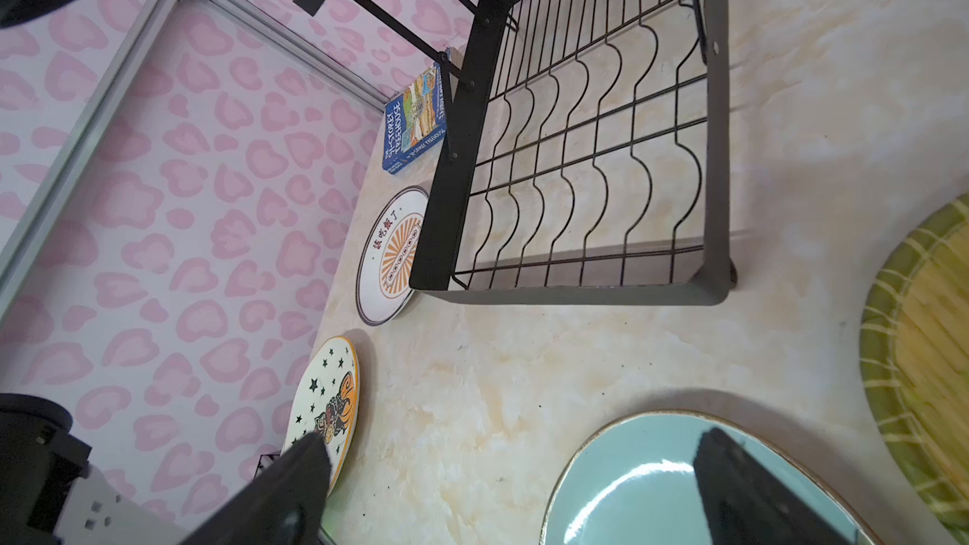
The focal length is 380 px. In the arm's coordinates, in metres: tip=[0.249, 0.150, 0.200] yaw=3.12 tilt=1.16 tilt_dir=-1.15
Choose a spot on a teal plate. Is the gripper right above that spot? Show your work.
Teal plate: pixel (625, 518)
Spot straight below the gripper: (741, 456)
Offset right in the image ≈ -0.073 m
Offset up in the image ≈ -0.032 m
Image right, in the arm's axes = (cos(yaw), sin(yaw)) = (cos(3.12), sin(3.12)) = (-1.000, 0.022)
Image up, in the arm's axes = (-sin(yaw), cos(yaw)) = (-0.022, -1.000)
Move = offset right × image right + offset up × image up = -0.073 × (-1.000, 0.022) + (-0.032) × (-0.022, -1.000) = (0.074, 0.030) m
Target = tip + move = (0.249, 0.150) + (0.074, 0.030) = (0.323, 0.180) m
Length of the move = √(0.074² + 0.030²) = 0.080 m
Lined up (within 0.02 m)? 0.080 ≥ 0.02, so no
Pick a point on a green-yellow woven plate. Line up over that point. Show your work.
Green-yellow woven plate: pixel (955, 330)
Spot straight below the gripper: (741, 456)
Offset right in the image ≈ 0.103 m
Offset up in the image ≈ 0.044 m
Image right, in the arm's axes = (cos(yaw), sin(yaw)) = (cos(3.12), sin(3.12)) = (-1.000, 0.022)
Image up, in the arm's axes = (-sin(yaw), cos(yaw)) = (-0.022, -1.000)
Move = offset right × image right + offset up × image up = 0.103 × (-1.000, 0.022) + 0.044 × (-0.022, -1.000) = (-0.104, -0.042) m
Target = tip + move = (0.249, 0.150) + (-0.104, -0.042) = (0.145, 0.108) m
Length of the move = √((-0.104)² + (-0.042)²) = 0.112 m
Already lined up (within 0.02 m)? 0.112 ≥ 0.02, so no
